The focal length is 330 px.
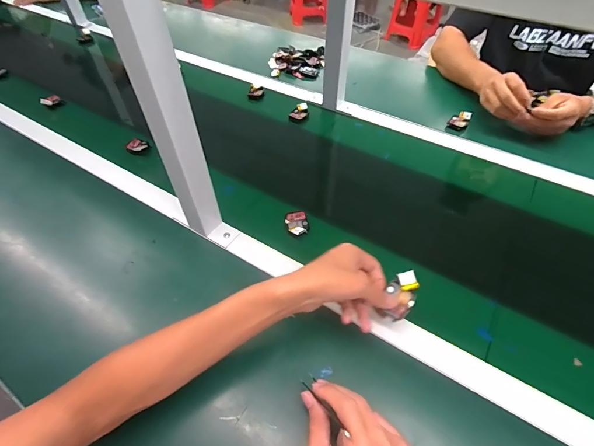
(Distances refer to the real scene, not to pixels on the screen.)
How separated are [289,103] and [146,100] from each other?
0.506 meters

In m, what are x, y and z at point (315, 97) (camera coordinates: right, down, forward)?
(0.045, -0.298, 0.796)

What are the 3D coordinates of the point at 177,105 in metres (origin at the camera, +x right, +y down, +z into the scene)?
(-0.138, -0.135, 0.384)

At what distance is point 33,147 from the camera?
70.2cm

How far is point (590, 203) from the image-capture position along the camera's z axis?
3.219 feet

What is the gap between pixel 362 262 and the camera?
1.371ft

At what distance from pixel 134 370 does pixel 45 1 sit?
1478 mm

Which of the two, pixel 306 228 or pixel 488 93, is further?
pixel 488 93

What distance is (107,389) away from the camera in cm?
30.4

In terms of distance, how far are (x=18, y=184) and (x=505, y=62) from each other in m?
1.213

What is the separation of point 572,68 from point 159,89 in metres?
1.087

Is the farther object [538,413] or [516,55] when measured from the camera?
[516,55]

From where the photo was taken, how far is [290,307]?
36.4cm

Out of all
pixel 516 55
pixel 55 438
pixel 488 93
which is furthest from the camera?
pixel 516 55

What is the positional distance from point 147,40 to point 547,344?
58.5 cm

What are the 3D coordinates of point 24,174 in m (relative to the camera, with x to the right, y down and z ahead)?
(-0.543, -0.096, 0.668)

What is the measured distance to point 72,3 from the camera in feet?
3.299

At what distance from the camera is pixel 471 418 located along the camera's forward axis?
37.4cm

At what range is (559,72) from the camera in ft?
3.042

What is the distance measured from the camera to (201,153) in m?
0.455

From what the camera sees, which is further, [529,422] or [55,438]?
[529,422]

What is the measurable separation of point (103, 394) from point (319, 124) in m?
0.661

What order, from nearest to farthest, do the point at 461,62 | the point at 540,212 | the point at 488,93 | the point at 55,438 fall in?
the point at 55,438 → the point at 488,93 → the point at 461,62 → the point at 540,212
